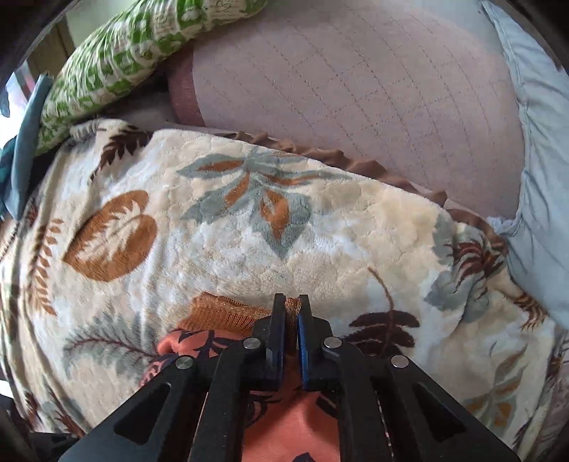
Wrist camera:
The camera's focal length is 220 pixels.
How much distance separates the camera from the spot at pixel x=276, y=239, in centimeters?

18.4 centimeters

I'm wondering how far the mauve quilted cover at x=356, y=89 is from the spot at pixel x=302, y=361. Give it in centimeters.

24.0 centimeters

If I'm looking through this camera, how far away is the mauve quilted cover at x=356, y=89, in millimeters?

179 millimeters

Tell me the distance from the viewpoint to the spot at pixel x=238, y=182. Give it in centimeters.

20.7 centimeters

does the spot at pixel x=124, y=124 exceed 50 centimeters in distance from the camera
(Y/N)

N

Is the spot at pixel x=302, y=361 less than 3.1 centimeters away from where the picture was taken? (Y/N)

N

